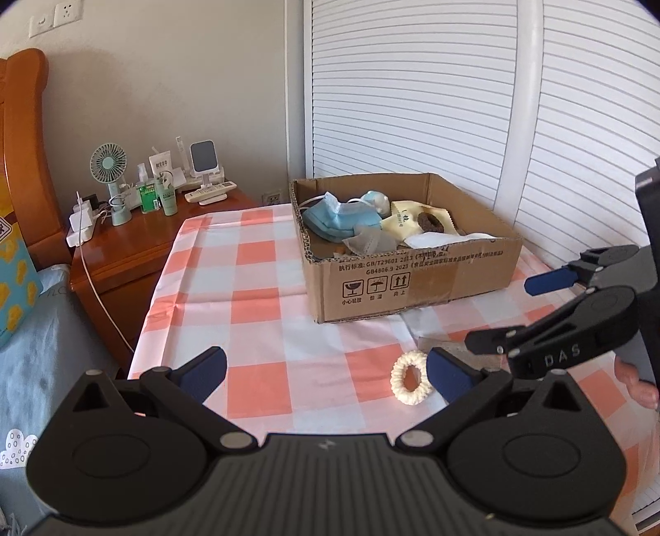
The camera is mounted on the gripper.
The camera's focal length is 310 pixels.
Prompt: Please verify whether the lens is less than 20 inches from the spot at [392, 396]. (Y/N)
Response: Y.

Prompt: Please verify whether the lens is less than 20 inches from the spot at [165, 135]. (Y/N)
Response: N.

Prompt: Please verify whether the lens is less than 60 inches from the spot at [336, 118]. (Y/N)
Response: Y.

Prompt: Please verify whether the lens is less than 1 inch from the spot at [136, 386]. (Y/N)
Response: N.

Prompt: Please verify whether the lens is less than 8 inches from the spot at [325, 255]. (Y/N)
Response: N.

Prompt: Please verify whether the lens is less than 9.3 inches from the spot at [369, 304]. (Y/N)
Response: N.

Prompt: What depth does the camera see the spot at [413, 170] at in inches?
Response: ~28.3 inches.

